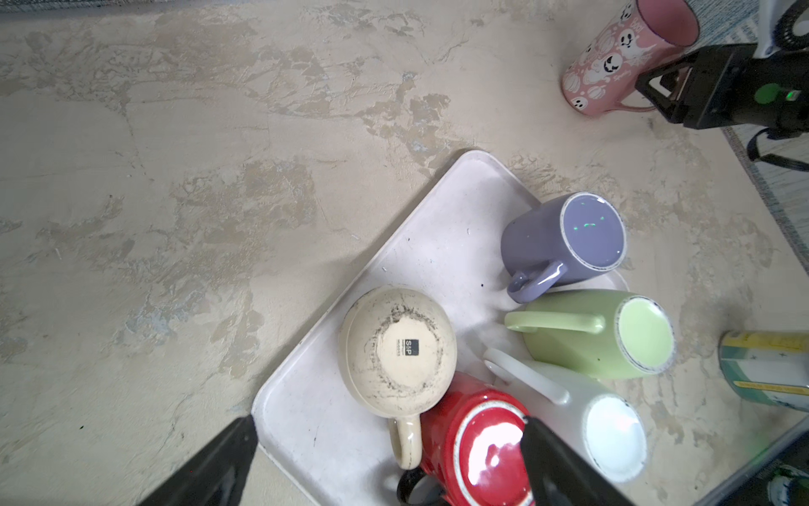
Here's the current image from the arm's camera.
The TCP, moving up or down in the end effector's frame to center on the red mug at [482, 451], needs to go 5 inches down.
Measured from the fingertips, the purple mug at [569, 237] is 10 inches away.
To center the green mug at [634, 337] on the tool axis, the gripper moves 8 inches to the right and 3 inches down.
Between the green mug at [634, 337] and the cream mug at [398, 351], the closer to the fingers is the cream mug.
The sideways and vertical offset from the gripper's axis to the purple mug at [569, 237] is 7 inches to the right and 1 inch down.
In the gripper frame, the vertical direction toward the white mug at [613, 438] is down.
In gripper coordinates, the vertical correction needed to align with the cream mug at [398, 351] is 3 inches down.
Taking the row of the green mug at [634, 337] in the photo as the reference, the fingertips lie below it.
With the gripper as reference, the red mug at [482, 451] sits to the right.
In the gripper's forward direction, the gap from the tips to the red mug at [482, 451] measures 2 inches.
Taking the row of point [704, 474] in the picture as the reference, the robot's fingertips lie above it.
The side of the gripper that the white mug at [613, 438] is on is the right.
